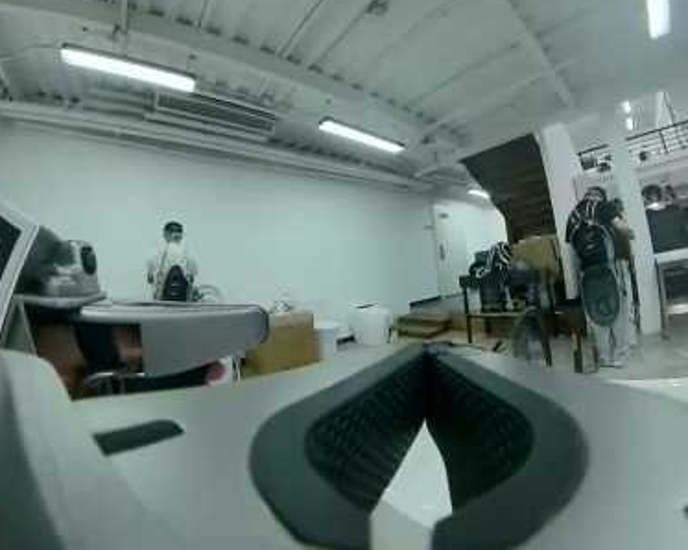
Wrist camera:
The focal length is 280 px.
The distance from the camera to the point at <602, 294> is 5.1 feet.
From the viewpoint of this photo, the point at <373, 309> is 13.5 feet away.
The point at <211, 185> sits 11.0 feet from the camera.
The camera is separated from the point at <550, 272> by 9.1 feet.
